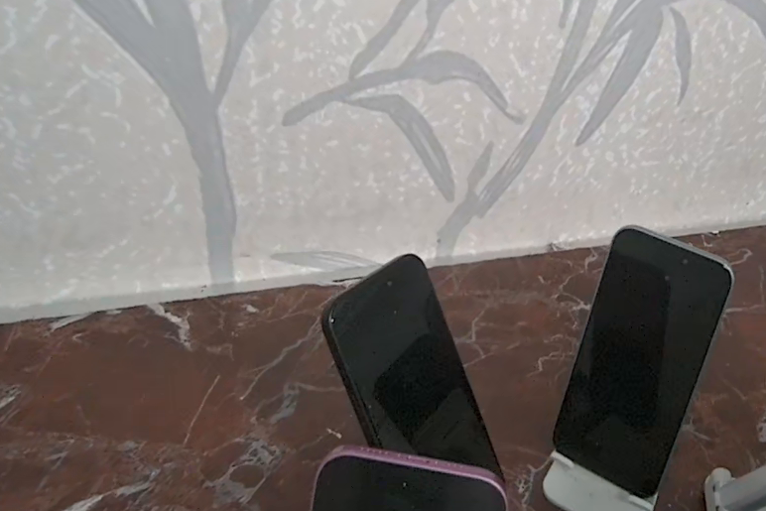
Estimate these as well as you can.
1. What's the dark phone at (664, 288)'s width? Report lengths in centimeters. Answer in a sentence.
The true width of the dark phone at (664, 288) is 6.9 cm.
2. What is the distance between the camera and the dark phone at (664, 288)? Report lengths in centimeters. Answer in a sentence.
The z-distance from the camera to the dark phone at (664, 288) is 38.4 cm.
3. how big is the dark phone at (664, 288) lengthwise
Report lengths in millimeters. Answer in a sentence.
In the real world, the longest dimension of the dark phone at (664, 288) is about 144 mm.
